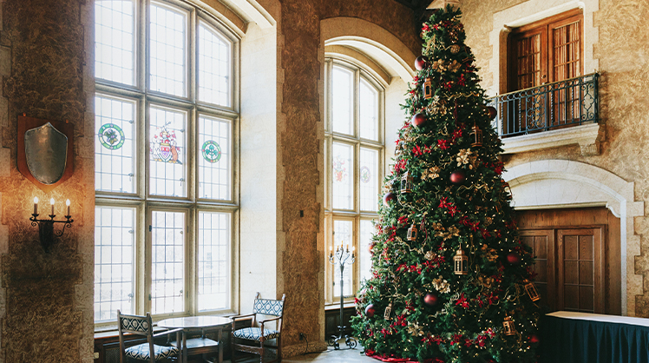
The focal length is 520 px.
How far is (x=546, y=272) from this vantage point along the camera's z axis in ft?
24.1

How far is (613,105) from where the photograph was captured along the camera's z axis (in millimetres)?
6556

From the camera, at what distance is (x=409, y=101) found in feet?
20.9

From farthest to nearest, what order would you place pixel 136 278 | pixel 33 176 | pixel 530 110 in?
1. pixel 530 110
2. pixel 136 278
3. pixel 33 176

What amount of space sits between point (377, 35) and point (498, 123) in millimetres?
2308

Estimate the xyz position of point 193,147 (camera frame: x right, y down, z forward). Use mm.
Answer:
(-1626, -424, 6411)

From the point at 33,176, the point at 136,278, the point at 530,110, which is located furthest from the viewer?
the point at 530,110

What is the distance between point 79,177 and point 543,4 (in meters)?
6.47

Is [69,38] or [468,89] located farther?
[468,89]

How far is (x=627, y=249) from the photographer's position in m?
6.33

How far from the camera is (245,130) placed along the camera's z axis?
271 inches

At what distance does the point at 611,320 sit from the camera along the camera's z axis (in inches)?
215

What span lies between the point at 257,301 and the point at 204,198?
4.75ft

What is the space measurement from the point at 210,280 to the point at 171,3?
346 centimetres

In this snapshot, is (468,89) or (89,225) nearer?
(89,225)

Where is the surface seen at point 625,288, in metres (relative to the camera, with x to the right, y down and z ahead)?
(3.67, 1.31, 6.33)

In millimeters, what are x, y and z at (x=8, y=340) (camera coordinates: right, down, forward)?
(-2600, 1309, 4261)

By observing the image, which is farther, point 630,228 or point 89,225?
point 630,228

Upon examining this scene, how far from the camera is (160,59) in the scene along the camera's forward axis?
6216 millimetres

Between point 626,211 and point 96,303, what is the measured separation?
624 cm

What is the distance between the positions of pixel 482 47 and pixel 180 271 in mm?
5592

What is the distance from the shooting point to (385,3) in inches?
329

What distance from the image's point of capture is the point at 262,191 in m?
6.60
